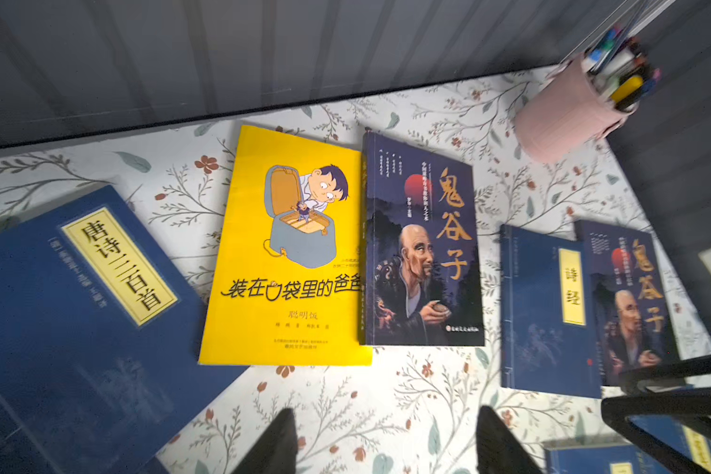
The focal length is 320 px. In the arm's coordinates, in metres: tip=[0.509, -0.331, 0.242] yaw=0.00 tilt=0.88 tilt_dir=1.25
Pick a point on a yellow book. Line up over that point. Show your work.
Yellow book: at (284, 310)
Spot straight below the gripper: (298, 386)
Error right in the image ≈ -0.020 m
Error up in the image ≈ 0.058 m
Image right, in the arm's axes = (cos(yaw), sin(yaw)) = (cos(0.00), sin(0.00)) = (1.000, 0.000)
Image up, in the arm's axes = (-sin(yaw), cos(yaw)) = (0.000, 1.000)
Move = error right × image right + error up × image up = -0.020 × (1.000, 0.000) + 0.058 × (0.000, 1.000) = (-0.020, 0.058) m
Goal = tip + move = (0.509, -0.331) + (-0.020, 0.058) = (0.489, -0.273) m
Distance to move = √((-0.020)² + 0.058²) = 0.061 m
Lined up to begin with (within 0.02 m)? 0.061 ≥ 0.02, so no
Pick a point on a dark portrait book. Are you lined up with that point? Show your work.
Dark portrait book: at (423, 291)
Spot straight below the gripper: (298, 386)
Error right in the image ≈ 0.115 m
Error up in the image ≈ 0.083 m
Image right, in the arm's axes = (cos(yaw), sin(yaw)) = (cos(0.00), sin(0.00)) = (1.000, 0.000)
Image up, in the arm's axes = (-sin(yaw), cos(yaw)) = (0.000, 1.000)
Move = error right × image right + error up × image up = 0.115 × (1.000, 0.000) + 0.083 × (0.000, 1.000) = (0.115, 0.083) m
Goal = tip + move = (0.509, -0.331) + (0.115, 0.083) = (0.624, -0.248) m
Distance to move = √(0.115² + 0.083²) = 0.142 m
Lined up (within 0.02 m)? 0.142 ≥ 0.02, so no
